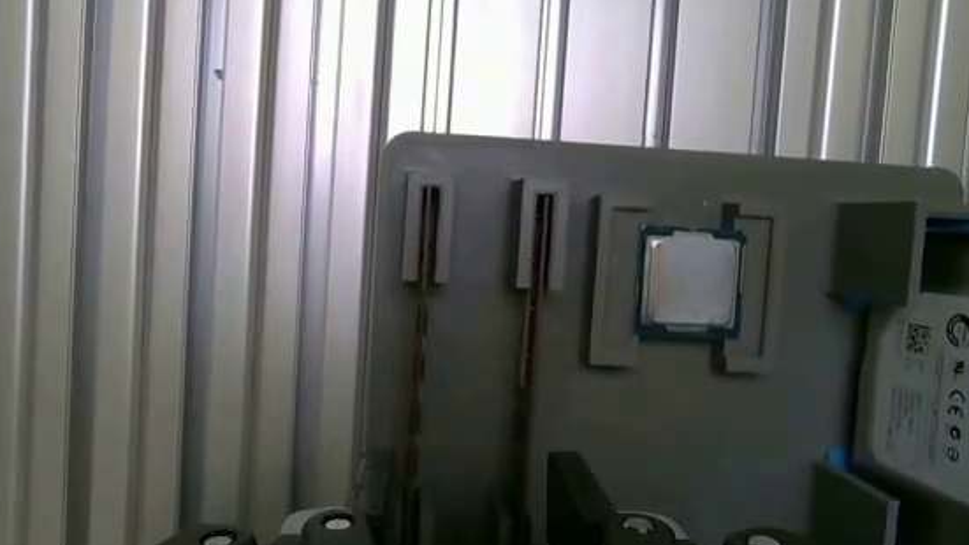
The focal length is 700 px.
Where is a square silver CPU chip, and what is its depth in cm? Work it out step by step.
Location: (690, 266)
Edges: (687, 336), (693, 231)
Size in the image = sqrt((693 - 687)^2 + (336 - 231)^2) = 105 px
Actual size: about 3.5 cm
Distance from the camera = focal length * actual size / size in the image = 700 * 3.5 / 105 = 23.3 cm
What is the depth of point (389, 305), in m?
0.238
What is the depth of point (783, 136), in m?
0.248
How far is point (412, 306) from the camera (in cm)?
23.7
